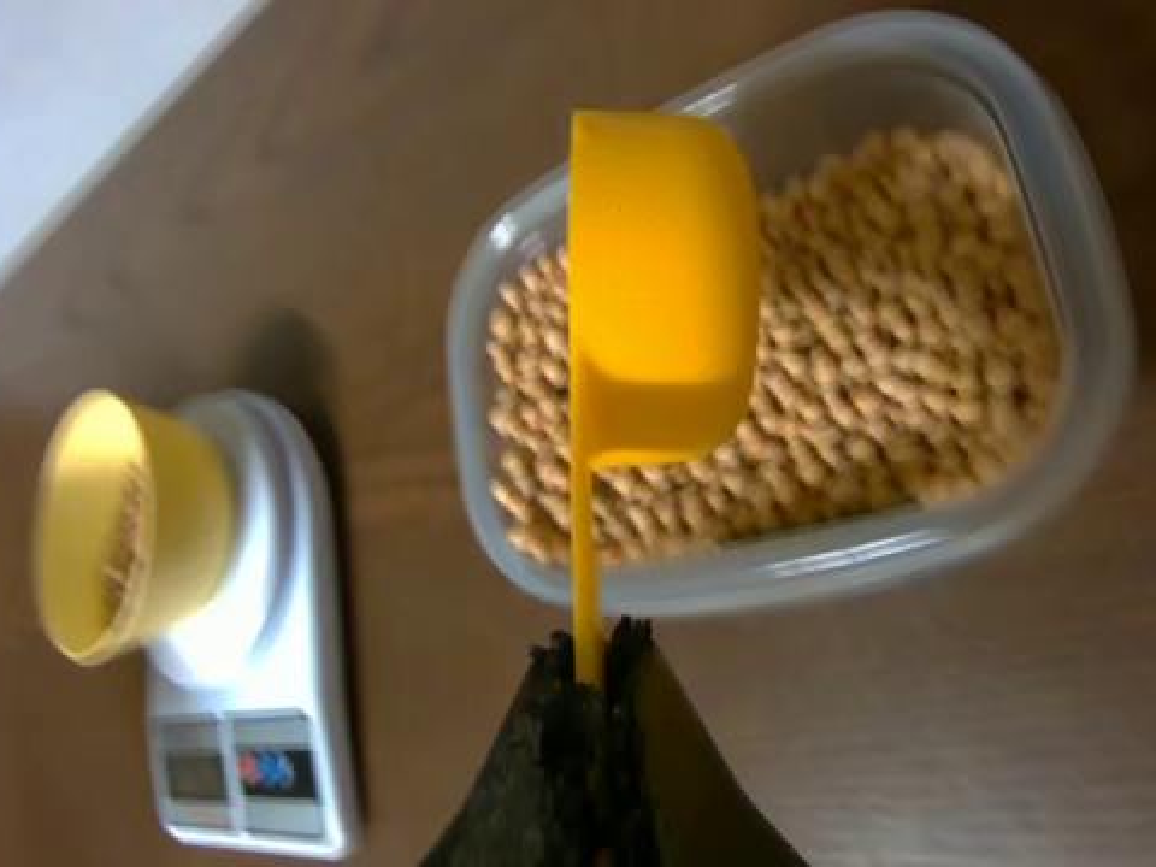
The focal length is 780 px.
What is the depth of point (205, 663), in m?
0.368
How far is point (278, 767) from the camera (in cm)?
35.3
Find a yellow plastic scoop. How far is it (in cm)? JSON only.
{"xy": [661, 213], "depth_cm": 12.0}
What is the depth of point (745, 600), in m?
0.172
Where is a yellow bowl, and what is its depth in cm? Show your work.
Location: (162, 514)
Opposite edges: (133, 405), (133, 646)
Size in the image = 646 - 405 = 241 px
Physical size ≈ 10.4 cm
Depth = focal length · physical size / size in the image = 780 · 10.4 / 241 = 33.7 cm
